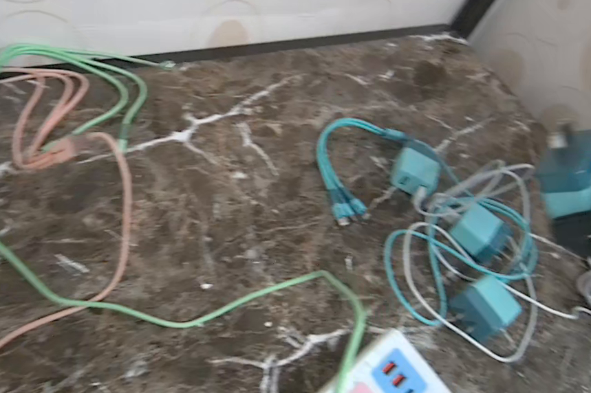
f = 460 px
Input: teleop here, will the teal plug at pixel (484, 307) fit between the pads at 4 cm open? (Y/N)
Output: N
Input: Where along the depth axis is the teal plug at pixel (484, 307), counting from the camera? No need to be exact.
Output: Estimated at 16 in.
